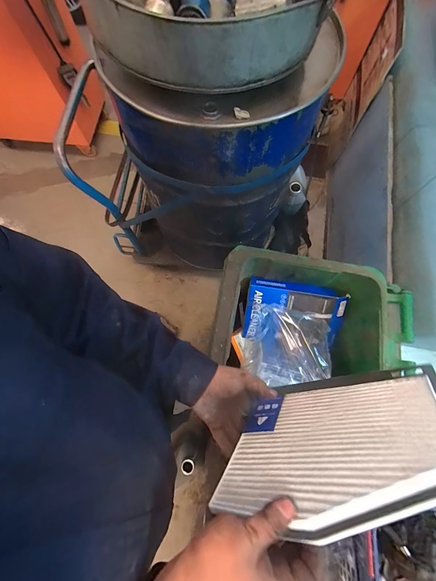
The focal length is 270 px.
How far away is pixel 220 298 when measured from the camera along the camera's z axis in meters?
0.772

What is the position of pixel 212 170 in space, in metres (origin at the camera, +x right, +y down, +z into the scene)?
(-0.012, -0.288, 0.605)

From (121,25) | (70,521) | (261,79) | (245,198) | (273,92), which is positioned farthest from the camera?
(245,198)

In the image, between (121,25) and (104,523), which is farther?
(121,25)

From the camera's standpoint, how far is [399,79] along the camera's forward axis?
3.195ft

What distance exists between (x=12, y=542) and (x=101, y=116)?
1.976 meters

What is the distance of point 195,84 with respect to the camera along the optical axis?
431mm

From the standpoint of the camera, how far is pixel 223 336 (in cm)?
76.8

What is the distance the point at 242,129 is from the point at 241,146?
4.2 cm

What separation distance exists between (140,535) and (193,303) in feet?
3.862

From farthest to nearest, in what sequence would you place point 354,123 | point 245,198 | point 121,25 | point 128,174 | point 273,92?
1. point 354,123
2. point 128,174
3. point 245,198
4. point 273,92
5. point 121,25

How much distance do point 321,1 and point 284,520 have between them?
2.264 ft

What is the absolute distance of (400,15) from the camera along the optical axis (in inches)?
38.71

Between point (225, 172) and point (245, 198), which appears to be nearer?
point (225, 172)

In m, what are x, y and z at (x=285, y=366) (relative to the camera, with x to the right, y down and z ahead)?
(0.209, 0.226, 0.862)

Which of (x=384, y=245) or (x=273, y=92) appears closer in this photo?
(x=273, y=92)

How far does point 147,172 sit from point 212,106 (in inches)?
10.79

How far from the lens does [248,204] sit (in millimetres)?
766

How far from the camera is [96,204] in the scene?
1.533 meters

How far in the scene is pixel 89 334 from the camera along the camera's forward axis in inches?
14.66

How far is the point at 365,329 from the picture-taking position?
86.2cm

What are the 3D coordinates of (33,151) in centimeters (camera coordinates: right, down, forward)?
(-121.0, -92.8, 167.2)

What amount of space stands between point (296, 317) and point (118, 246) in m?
0.865
